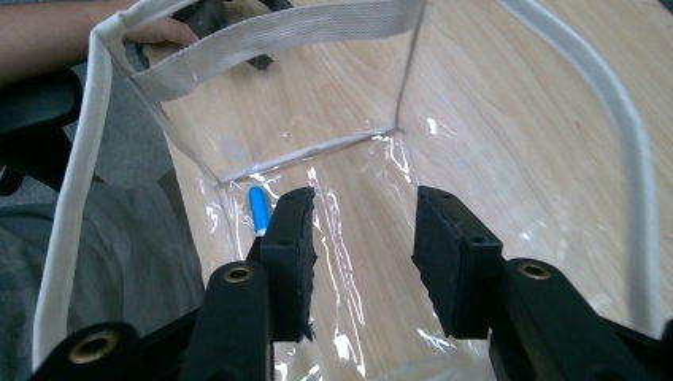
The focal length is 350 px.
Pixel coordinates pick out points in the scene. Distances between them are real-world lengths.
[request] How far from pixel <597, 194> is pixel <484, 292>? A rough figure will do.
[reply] I'd say 34 cm.
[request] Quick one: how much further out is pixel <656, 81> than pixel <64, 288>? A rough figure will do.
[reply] Around 24 cm deeper.
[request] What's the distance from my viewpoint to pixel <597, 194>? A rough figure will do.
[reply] 34 cm or so.
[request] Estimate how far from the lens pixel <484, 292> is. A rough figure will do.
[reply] It's roughly 8 cm from the lens.
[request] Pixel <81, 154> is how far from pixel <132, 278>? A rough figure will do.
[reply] Close to 24 cm.
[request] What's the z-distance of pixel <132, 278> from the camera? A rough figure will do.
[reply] About 34 cm.
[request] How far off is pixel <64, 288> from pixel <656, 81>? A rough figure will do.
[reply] Roughly 54 cm in a straight line.
